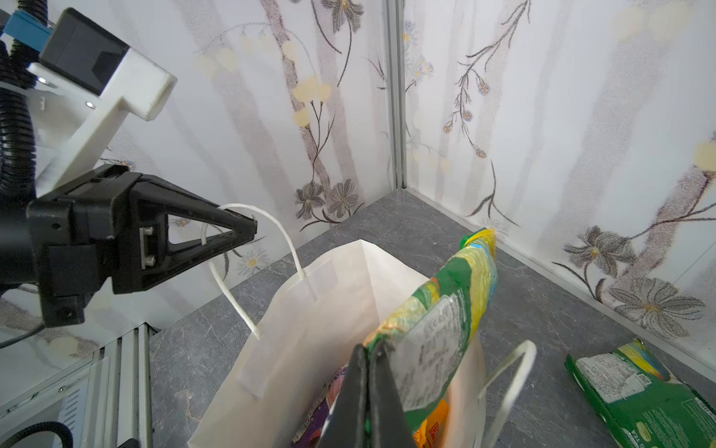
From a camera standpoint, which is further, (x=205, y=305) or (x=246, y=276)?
(x=246, y=276)

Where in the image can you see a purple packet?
[313,423]

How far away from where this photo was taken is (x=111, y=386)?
459 mm

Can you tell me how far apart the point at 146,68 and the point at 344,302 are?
26.6 cm

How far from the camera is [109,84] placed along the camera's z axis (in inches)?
5.40

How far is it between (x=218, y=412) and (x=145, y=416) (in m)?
0.401

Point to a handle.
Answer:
(286, 240)

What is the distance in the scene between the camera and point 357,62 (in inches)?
22.85

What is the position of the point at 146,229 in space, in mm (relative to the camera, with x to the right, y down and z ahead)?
(-144, 9, 164)

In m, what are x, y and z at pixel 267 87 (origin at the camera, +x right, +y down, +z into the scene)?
(-0.196, -0.234, 0.497)

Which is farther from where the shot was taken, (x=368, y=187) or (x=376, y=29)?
(x=368, y=187)

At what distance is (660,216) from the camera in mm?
374

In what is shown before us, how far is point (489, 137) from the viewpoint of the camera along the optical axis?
0.536m

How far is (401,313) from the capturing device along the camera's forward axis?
95mm

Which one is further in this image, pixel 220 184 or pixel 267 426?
pixel 220 184

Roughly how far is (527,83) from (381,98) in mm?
336

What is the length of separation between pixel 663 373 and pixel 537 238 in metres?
0.256

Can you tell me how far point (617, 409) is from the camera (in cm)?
32.7

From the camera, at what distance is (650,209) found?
0.381 m
